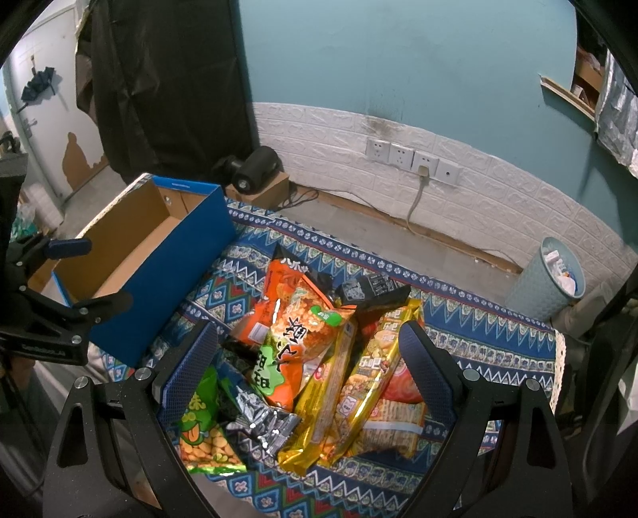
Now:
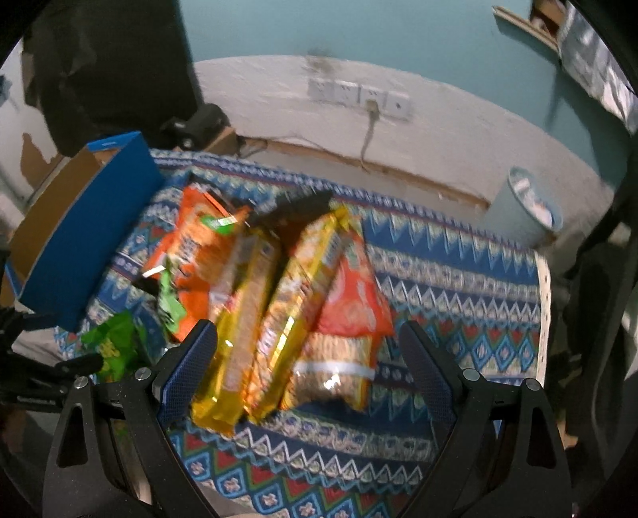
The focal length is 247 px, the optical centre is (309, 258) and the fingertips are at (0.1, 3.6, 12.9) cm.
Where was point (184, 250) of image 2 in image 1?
[292, 333]
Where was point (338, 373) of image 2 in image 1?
[399, 430]
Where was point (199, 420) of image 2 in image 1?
[282, 465]
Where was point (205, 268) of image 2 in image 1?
[310, 349]
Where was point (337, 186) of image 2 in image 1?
[405, 271]
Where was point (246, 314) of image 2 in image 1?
[332, 384]
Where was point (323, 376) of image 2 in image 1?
[387, 432]
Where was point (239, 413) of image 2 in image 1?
[314, 460]
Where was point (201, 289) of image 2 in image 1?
[299, 362]
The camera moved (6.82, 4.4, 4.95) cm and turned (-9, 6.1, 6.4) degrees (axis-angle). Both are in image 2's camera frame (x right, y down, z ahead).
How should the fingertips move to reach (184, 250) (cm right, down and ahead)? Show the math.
Match in image 1: (292, 333)
Lens distortion: too large to triangulate
Depth by eye ≈ 18.3 cm
Right of the camera ≈ -10.2 cm
Down from the camera ≈ -0.6 cm
From the fingertips = (right, down, depth) - fingertips = (-10.2, -0.6, 18.3) - (0.1, 3.6, 12.9) = (-10.3, -4.2, 5.4) cm
Between the fingers? no
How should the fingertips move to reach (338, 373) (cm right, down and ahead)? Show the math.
Match in image 1: (399, 430)
Lens distortion: too large to triangulate
Depth by eye ≈ 19.1 cm
Right of the camera ≈ 2.5 cm
Down from the camera ≈ 9.7 cm
From the fingertips = (right, down, depth) - fingertips = (2.5, 9.7, 19.1) - (0.1, 3.6, 12.9) = (2.4, 6.1, 6.2) cm
Between the fingers? no
